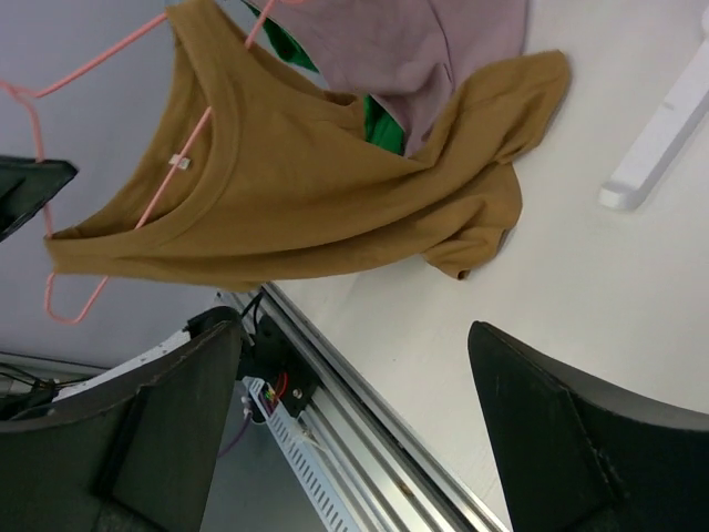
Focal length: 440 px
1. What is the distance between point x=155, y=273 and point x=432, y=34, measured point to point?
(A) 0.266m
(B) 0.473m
B
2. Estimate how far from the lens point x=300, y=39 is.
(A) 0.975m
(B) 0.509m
B
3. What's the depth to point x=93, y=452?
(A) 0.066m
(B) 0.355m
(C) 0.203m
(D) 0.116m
A
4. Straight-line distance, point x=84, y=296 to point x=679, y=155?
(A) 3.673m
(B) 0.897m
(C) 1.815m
B
